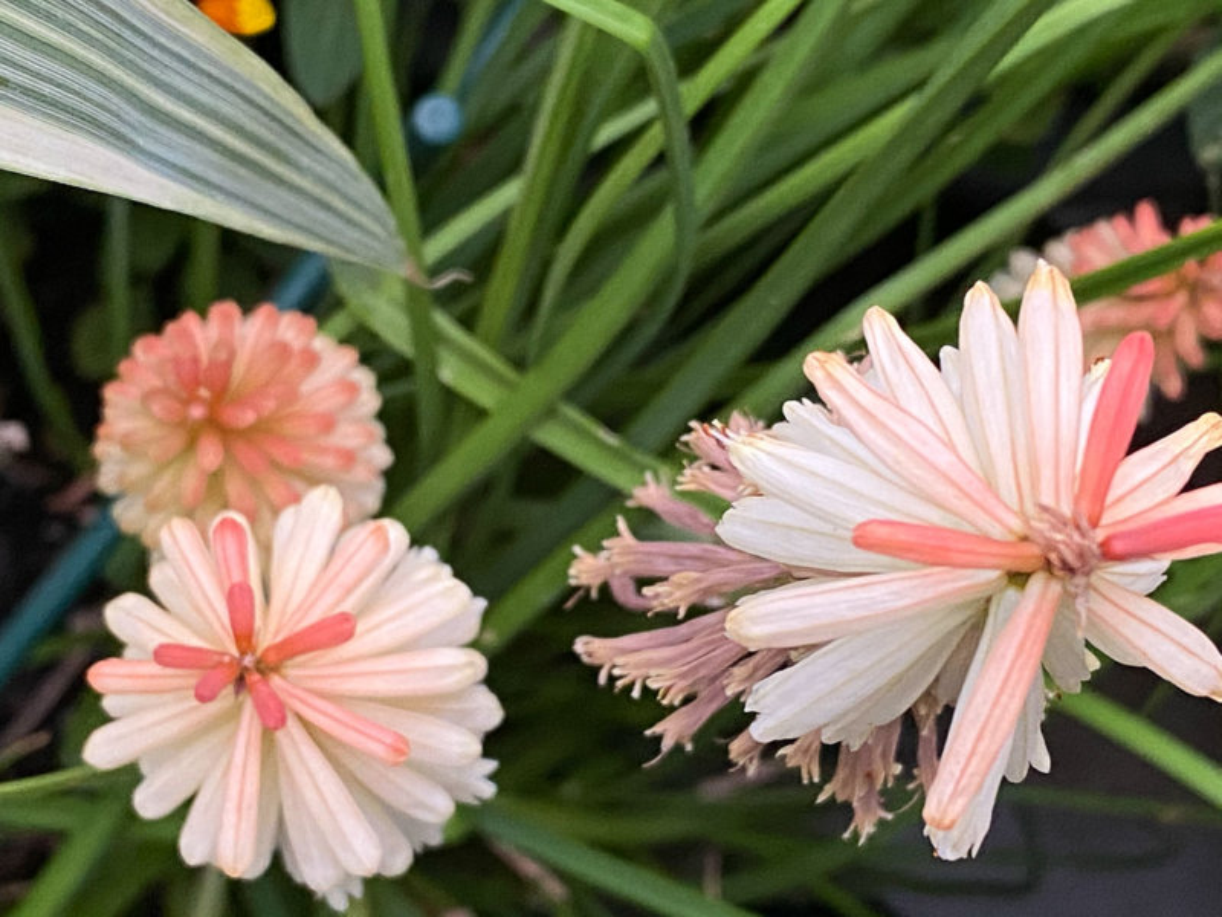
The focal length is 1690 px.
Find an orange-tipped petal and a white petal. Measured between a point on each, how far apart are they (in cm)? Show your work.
Orange-tipped petal: at (909, 447), depth ≈ 19.5 cm
White petal: at (851, 604), depth ≈ 18.9 cm
Offset in the image plane ≈ 1.9 cm
Depth offset = 19.5 - 18.9 = 0.6 cm
Total distance = sqrt(offset in the image plane^2 + depth offset^2) = sqrt(1.9^2 + 0.6^2) = 2.0 cm
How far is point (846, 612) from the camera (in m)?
0.189
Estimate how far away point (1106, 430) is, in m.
0.190
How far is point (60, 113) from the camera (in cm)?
23.7
